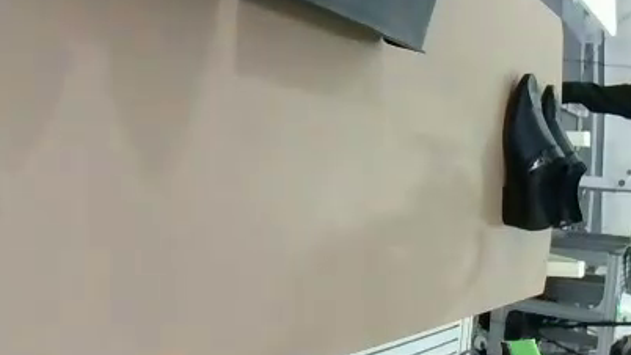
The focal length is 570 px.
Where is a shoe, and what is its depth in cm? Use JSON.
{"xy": [532, 156], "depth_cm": 91.6}
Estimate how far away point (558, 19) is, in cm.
113.4
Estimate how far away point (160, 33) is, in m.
0.44
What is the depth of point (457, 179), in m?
0.83
